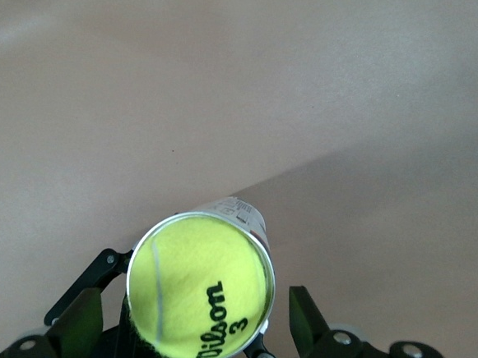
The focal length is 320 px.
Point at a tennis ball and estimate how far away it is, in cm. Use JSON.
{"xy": [197, 282], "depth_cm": 14.6}
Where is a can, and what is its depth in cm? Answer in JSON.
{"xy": [250, 228], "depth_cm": 16.6}
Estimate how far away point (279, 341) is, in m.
0.368
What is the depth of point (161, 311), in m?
0.148
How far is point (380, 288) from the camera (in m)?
0.353
